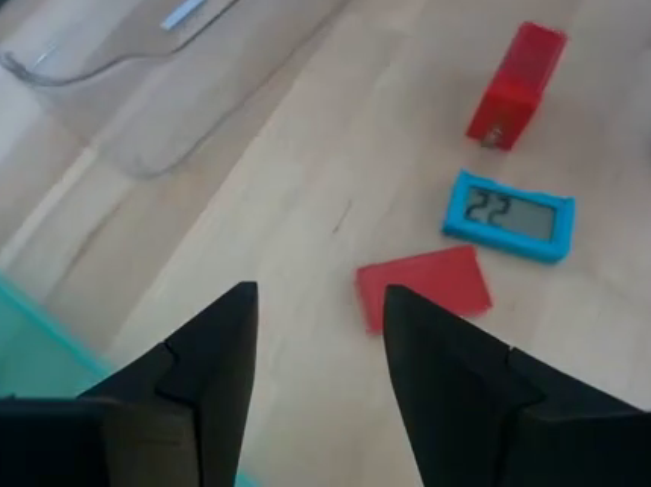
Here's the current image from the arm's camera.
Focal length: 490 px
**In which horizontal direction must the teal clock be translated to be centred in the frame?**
Left

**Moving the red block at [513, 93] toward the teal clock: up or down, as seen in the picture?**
Down

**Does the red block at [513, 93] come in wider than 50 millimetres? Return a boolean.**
False

